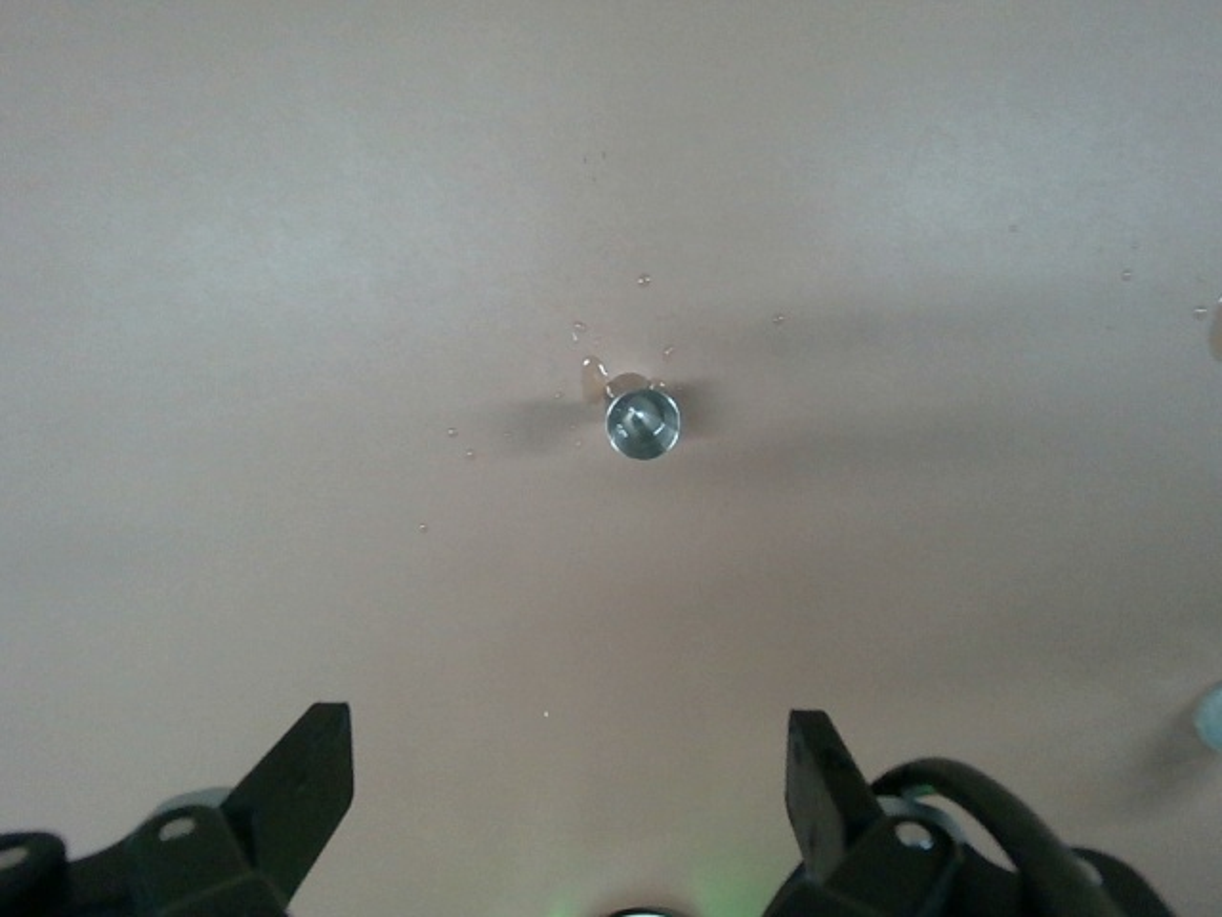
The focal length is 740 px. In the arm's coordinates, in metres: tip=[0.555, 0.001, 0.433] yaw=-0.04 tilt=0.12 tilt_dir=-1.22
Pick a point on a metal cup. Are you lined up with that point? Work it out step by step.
Metal cup: at (642, 423)
Where the gripper would land: (577, 433)
Offset right in the picture ≈ 0.043 m
Offset up in the picture ≈ 0.024 m
Picture right, in the arm's axes = (cos(yaw), sin(yaw)) = (cos(-0.04), sin(-0.04)) = (0.999, -0.040)
Picture up, in the arm's axes = (-sin(yaw), cos(yaw)) = (0.040, 0.999)
Move = offset right · picture right + offset up · picture up = 0.043 · (0.999, -0.040) + 0.024 · (0.040, 0.999) = (0.044, 0.022) m
Goal = tip + move = (0.555, 0.001) + (0.044, 0.022) = (0.599, 0.023) m
Distance to move = √(0.044² + 0.022²) = 0.049 m
Lined up (within 0.02 m)? 0.049 ≥ 0.02, so no
